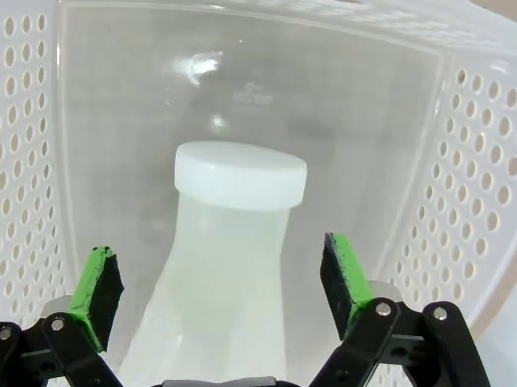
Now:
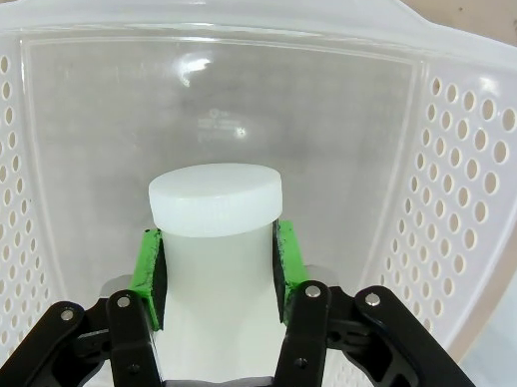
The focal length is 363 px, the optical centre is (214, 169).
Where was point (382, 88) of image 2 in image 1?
[410, 76]
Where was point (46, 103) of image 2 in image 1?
[79, 66]
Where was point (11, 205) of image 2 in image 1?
[34, 168]
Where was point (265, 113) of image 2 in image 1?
[299, 91]
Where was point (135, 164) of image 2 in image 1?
[165, 133]
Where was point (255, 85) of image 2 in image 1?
[290, 62]
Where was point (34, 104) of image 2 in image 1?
[66, 67]
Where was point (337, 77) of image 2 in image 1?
[369, 61]
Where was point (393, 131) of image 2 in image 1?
[418, 119]
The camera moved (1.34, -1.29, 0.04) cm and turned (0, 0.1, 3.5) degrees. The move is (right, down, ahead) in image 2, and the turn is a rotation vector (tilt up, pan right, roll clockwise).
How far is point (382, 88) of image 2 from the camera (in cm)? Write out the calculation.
Same point in image 1: (410, 76)
Lens distortion: too large to triangulate
Depth ≈ 15.4 cm
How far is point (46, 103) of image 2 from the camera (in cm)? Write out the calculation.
Same point in image 1: (79, 66)
Lens distortion: too large to triangulate
Depth ≈ 16.0 cm
